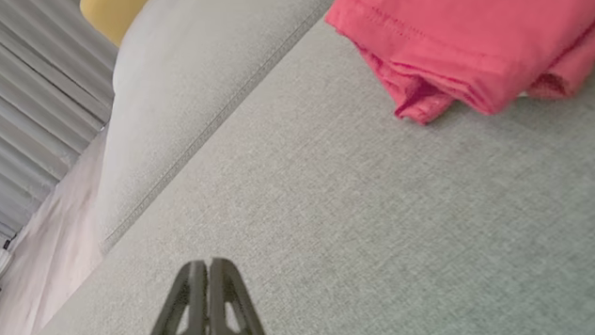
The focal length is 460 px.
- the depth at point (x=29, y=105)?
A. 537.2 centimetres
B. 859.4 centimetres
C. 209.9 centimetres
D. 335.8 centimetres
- D.
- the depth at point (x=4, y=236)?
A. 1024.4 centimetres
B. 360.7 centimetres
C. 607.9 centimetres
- B.
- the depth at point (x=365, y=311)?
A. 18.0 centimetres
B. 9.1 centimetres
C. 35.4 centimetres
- A.
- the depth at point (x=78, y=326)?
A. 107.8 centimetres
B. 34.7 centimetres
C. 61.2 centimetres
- B.
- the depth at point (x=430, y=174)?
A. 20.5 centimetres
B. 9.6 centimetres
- A.
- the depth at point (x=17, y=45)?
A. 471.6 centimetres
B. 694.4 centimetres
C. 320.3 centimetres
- C.
